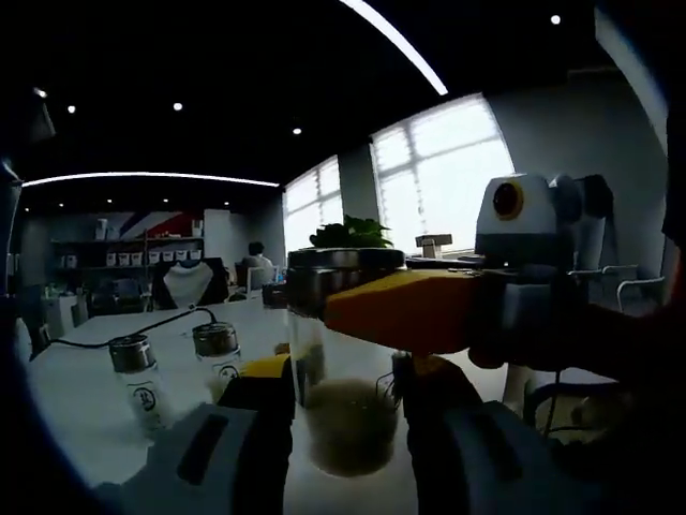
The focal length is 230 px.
measured depth of the spot at pixel (309, 365):
0.3 ft.
camera depth of the spot at pixel (527, 199):
0.3 ft.
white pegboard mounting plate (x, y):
Not in view.
